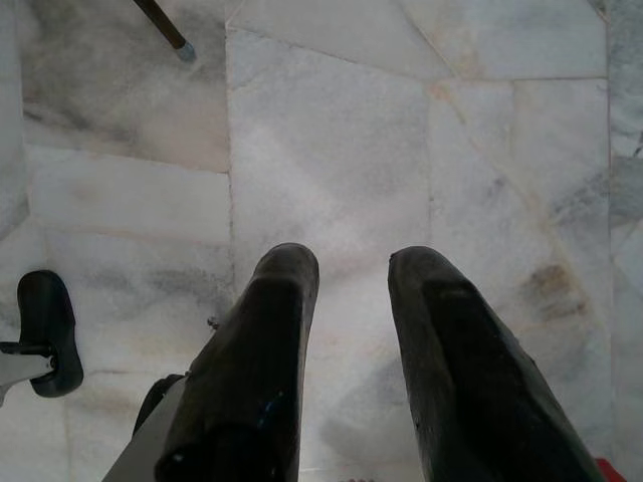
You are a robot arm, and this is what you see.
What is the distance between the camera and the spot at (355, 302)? 26.6 inches.
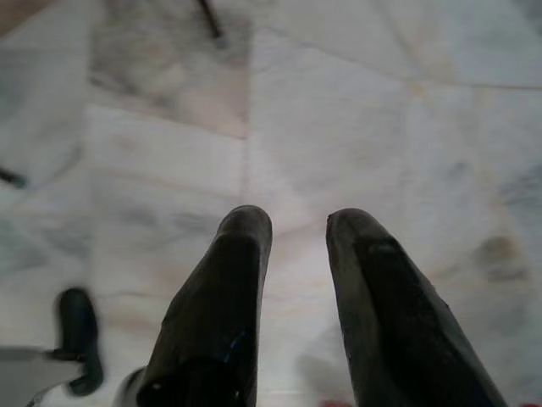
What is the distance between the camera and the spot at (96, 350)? 25.0 inches.
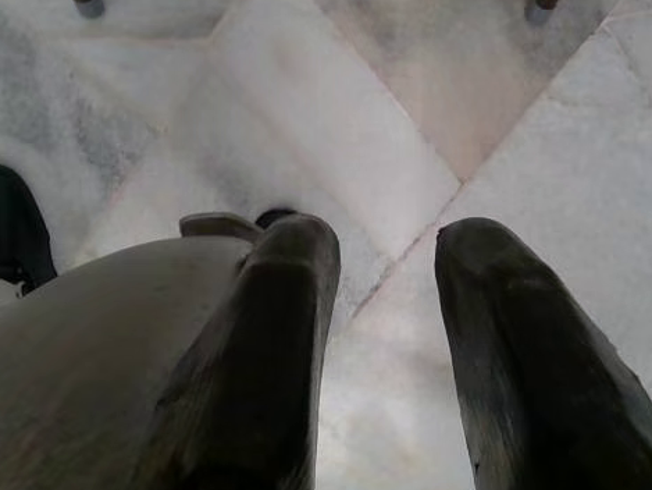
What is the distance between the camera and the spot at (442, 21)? 23.1 inches.
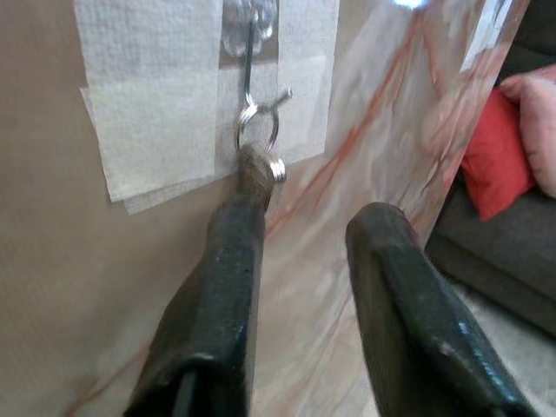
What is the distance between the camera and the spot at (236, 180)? 4.6 inches.
